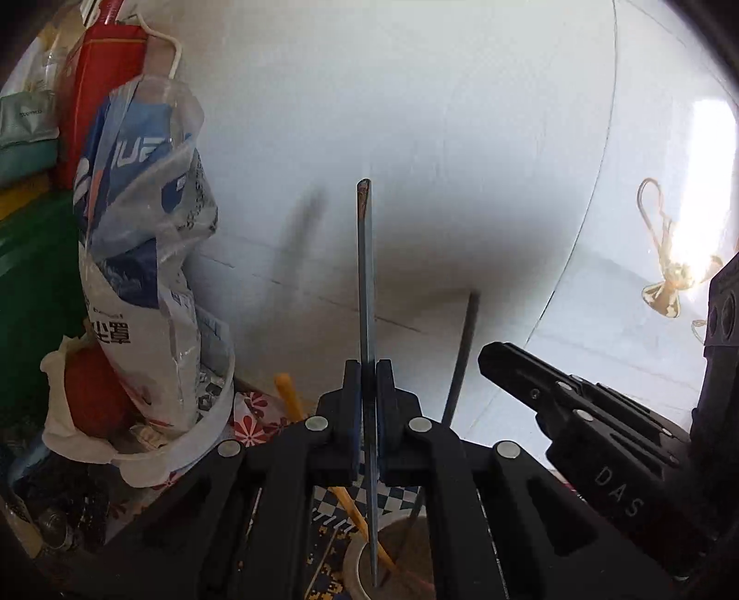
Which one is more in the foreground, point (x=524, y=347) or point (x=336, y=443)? point (x=336, y=443)
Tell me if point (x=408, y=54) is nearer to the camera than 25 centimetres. Yes.
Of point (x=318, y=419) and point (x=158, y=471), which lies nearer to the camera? point (x=318, y=419)
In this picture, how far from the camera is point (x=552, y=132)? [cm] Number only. 11.3
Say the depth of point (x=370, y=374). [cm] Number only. 11.4
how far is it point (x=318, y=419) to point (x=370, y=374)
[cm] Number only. 3.7
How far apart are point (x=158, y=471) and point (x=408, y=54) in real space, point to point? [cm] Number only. 31.3
